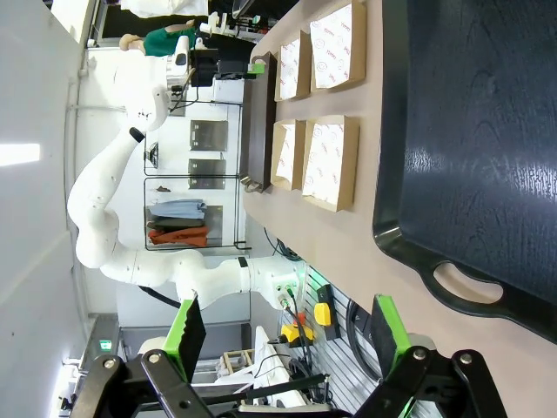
Can you tell how far the point at (x=25, y=146) is from the camera? Measure in meters. Just the number.

2.13

From the camera, how far is the point at (x=100, y=300)? Measure in meters. Just the number.

3.80

I'm trying to figure out how much farther back the point at (x=55, y=193) is than the point at (x=260, y=395). Any idea? Measure in meters. Just the number.

2.26

Looking at this photo, what's the depth of the point at (x=148, y=398)? Measure in meters. Just the number.

0.09

Depth check: which is nearer the camera, the point at (x=336, y=66) or the point at (x=254, y=234)?

point at (x=336, y=66)

Now find how far the point at (x=260, y=395) is from the point at (x=100, y=300). Measure in meters. Just the number.

4.10

Measure how far the point at (x=55, y=193) and the point at (x=254, y=234) are from each other. Measure in meters. Just the number.

2.53

